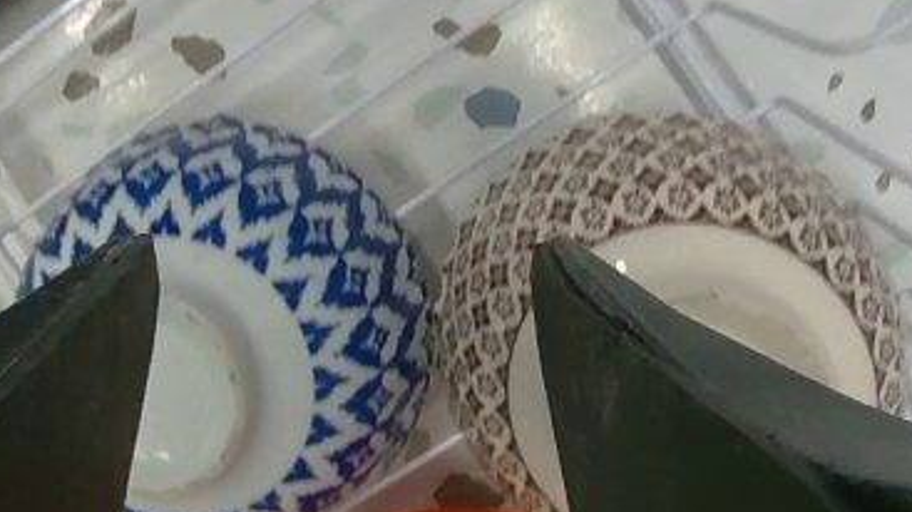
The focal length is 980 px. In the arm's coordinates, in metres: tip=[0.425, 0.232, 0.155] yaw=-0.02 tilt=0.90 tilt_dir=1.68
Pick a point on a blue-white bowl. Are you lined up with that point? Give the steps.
Blue-white bowl: pixel (304, 214)
Where the gripper would land if lowered vertically: (409, 212)
Offset right in the image ≈ -0.022 m
Offset up in the image ≈ 0.002 m
Image right, in the arm's axes = (cos(yaw), sin(yaw)) = (cos(-0.02), sin(-0.02)) = (1.000, -0.020)
Image up, in the arm's axes = (-sin(yaw), cos(yaw)) = (0.020, 1.000)
Move = offset right × image right + offset up × image up = -0.022 × (1.000, -0.020) + 0.002 × (0.020, 1.000) = (-0.022, 0.002) m
Target = tip + move = (0.425, 0.232) + (-0.022, 0.002) = (0.403, 0.234) m
Distance to move = √((-0.022)² + 0.002²) = 0.022 m
Lined up (within 0.02 m)? 0.022 ≥ 0.02, so no
